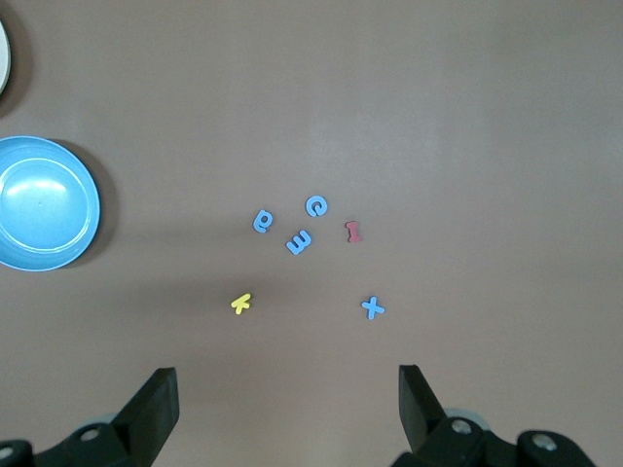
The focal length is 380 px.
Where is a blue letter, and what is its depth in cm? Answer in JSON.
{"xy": [297, 245], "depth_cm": 58.4}
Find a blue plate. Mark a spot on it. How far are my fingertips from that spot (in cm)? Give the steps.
Where the fingertips would meet: at (288, 372), depth ~ 16.4 cm
Blue plate: at (49, 192), depth ~ 56.0 cm
Ahead = object depth - fingertip depth = 56.0 - 16.4 = 39.6 cm
Right of the fingertips ~ -38.6 cm
Down from the fingertips ~ -12.4 cm
Straight-line distance = sqrt(ahead**2 + right**2 + down**2) = sqrt(39.6**2 + (-38.6)**2 + (-12.4)**2) = 56.7 cm
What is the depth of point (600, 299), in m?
0.618
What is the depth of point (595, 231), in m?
0.602
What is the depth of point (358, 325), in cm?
61.1
